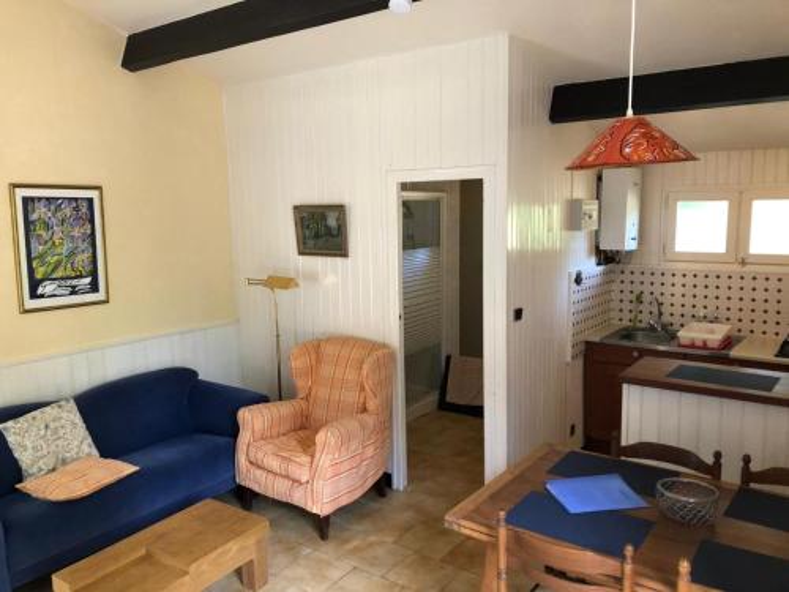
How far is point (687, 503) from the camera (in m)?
1.910
